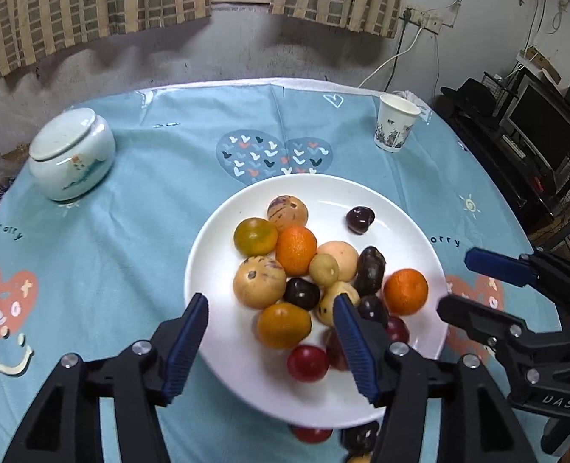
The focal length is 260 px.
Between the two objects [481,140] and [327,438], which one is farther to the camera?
[481,140]

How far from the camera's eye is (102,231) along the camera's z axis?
24.3 centimetres

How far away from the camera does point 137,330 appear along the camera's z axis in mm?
196

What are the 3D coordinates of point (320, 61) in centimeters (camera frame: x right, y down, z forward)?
(15.1, -67.0, 87.0)

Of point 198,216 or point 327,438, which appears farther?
point 198,216

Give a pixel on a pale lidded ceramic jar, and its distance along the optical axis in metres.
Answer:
[72, 153], 0.222 metres

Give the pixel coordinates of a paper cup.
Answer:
(395, 128)

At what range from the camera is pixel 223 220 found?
0.245m

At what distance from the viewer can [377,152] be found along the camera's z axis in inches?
15.42

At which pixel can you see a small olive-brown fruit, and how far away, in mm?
[324,267], 208 mm

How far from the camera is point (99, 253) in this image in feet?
0.752

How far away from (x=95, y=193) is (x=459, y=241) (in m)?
0.499

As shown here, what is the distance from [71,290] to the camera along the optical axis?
0.653ft

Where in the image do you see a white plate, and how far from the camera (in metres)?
[397,223], 0.282 metres

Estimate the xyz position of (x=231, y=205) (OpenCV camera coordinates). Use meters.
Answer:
(-0.052, -0.026, 0.252)

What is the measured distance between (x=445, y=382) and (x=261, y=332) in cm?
15.0

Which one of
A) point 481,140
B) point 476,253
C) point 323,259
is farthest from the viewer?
point 481,140

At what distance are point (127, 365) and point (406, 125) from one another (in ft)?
1.427

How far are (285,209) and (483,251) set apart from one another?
17.7 cm

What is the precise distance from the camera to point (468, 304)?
0.105 meters

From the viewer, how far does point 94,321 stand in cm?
18.9
